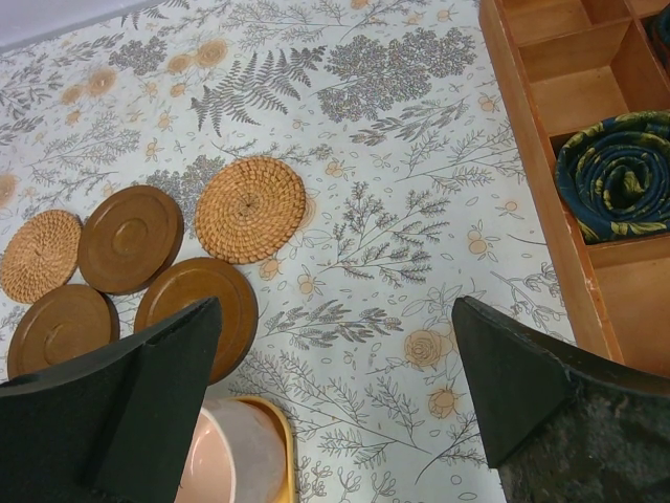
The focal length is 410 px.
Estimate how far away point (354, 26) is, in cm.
42.3
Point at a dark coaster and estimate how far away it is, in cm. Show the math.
Location: (133, 233)
Edge pixels: (88, 282), (171, 199)
Size in the image = √((171 - 88)² + (282 - 199)²) = 117 px
Actual size ≈ 10.8 cm
Distance = focal length · actual size / size in the image = 410 · 10.8 / 117 = 37.8 cm
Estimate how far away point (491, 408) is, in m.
0.115
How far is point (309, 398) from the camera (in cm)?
30.5
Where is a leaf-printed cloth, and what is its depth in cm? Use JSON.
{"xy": [612, 170], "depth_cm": 27.1}
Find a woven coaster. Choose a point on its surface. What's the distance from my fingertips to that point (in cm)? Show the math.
Where the fingertips would meet: pixel (336, 307), depth ≈ 14.9 cm
Woven coaster: pixel (249, 210), depth ≈ 36.9 cm
Forward = object depth - fingertip depth = 36.9 - 14.9 = 22.0 cm
Right of the fingertips ≈ -7.9 cm
Down from the fingertips ≈ -6.0 cm
Total distance = √(forward² + right² + down²) = √(22.0² + (-7.9)² + (-6.0)²) = 24.1 cm
